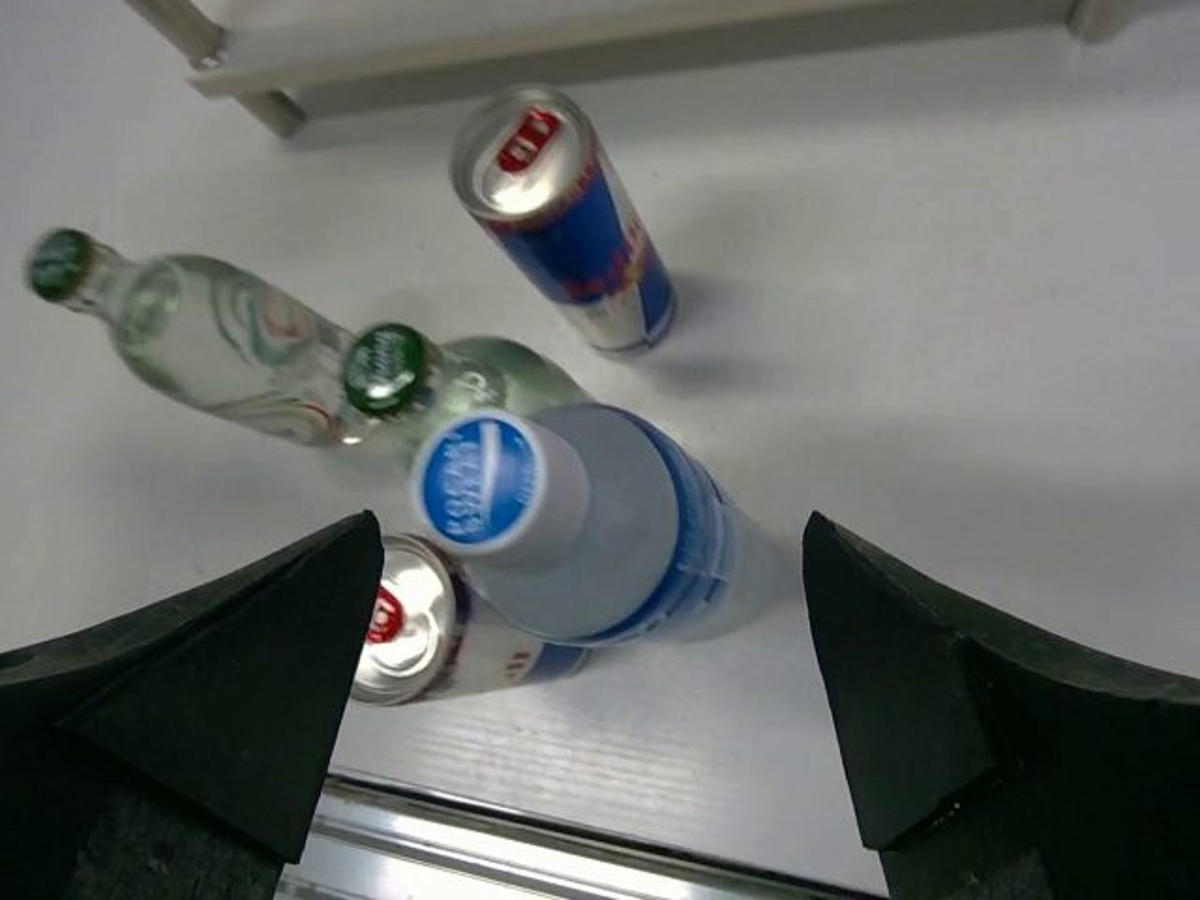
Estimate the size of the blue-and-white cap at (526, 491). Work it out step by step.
True size ≈ 3.5 cm
Edges: (414, 472), (587, 502)
Size in pixels = √((587 − 414)² + (502 − 472)²) = 176 px
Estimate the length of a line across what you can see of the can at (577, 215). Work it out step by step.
True size ≈ 4.6 cm
Edges: (522, 267), (617, 180)
Size in pixels = √((617 − 522)² + (267 − 180)²) = 129 px
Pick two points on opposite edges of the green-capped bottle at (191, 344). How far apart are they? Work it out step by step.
True size ≈ 6.0 cm
Edges: (169, 397), (227, 265)
Size in pixels = √((227 − 169)² + (397 − 265)²) = 144 px
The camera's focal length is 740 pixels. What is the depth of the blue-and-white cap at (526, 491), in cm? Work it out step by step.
Distance = focal length × true size / size in pixels = 740 × 3.5 / 176 = 14.7 cm
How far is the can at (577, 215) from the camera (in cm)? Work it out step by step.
Distance = focal length × true size / size in pixels = 740 × 4.6 / 129 = 26.4 cm
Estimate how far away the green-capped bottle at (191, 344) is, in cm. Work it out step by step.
Distance = focal length × true size / size in pixels = 740 × 6.0 / 144 = 30.8 cm
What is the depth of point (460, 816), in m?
0.334
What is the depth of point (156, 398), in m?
0.457
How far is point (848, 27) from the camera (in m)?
0.371
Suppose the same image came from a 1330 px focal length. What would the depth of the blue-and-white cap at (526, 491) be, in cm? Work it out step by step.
Distance = focal length × true size / size in pixels = 1330 × 3.5 / 176 = 26.4 cm
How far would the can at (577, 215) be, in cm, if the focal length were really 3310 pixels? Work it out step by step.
Distance = focal length × true size / size in pixels = 3310 × 4.6 / 129 = 118.0 cm
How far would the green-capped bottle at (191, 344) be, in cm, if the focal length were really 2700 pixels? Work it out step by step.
Distance = focal length × true size / size in pixels = 2700 × 6.0 / 144 = 112.5 cm
